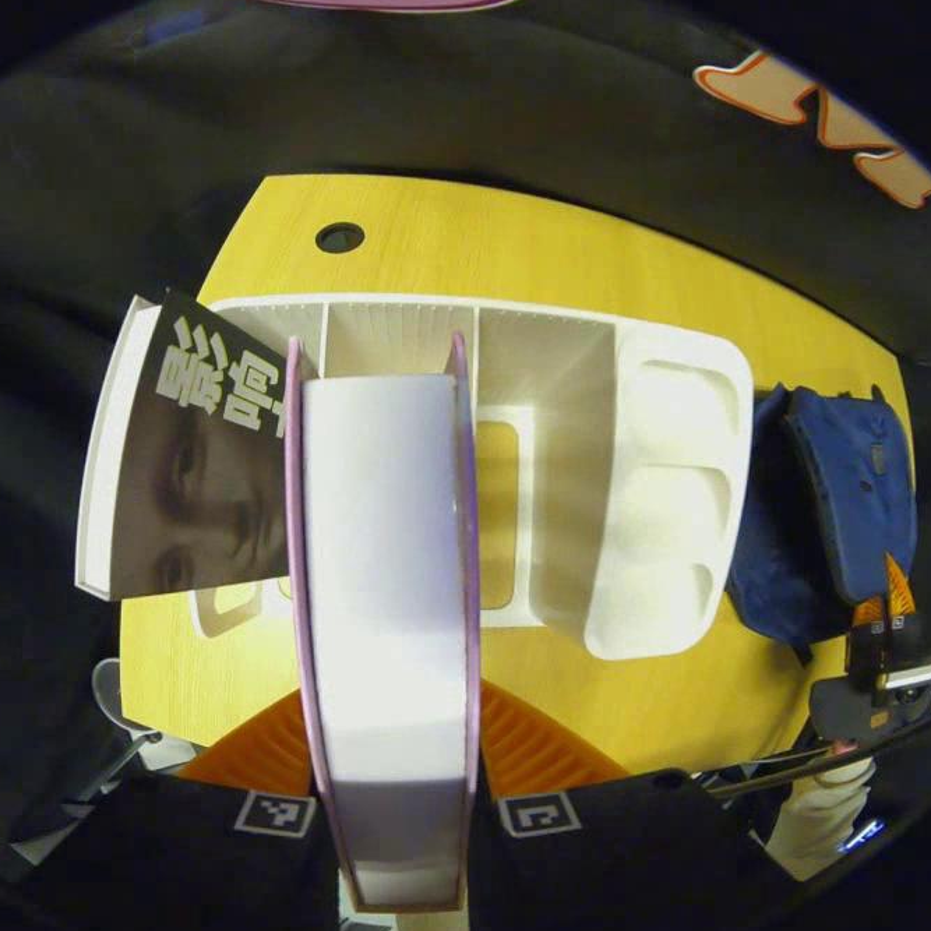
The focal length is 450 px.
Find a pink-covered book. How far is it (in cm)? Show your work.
Position in the image: (385, 603)
Edge pixels: (296, 628), (479, 622)
Apparent size = √((479 - 296)² + (628 - 622)²) = 183 px
Real size ≈ 4.2 cm
Distance from the camera = focal length × real size / apparent size = 450 × 4.2 / 183 = 10.3 cm
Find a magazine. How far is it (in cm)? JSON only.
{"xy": [200, 464], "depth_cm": 21.2}
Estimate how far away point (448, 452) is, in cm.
10.0
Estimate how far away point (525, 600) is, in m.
0.406
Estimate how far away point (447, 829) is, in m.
0.089
